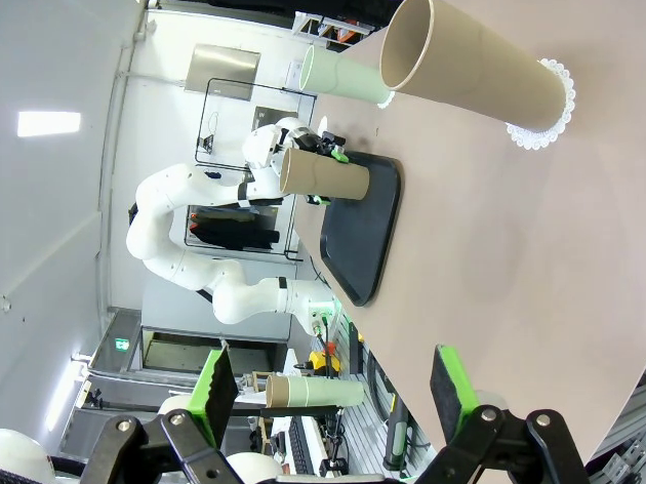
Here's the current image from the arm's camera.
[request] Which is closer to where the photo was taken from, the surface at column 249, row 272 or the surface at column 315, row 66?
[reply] The surface at column 315, row 66
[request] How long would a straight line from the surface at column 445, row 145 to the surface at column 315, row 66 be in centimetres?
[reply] Around 27.3 cm
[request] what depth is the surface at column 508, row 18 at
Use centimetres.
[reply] Around 34.2 cm
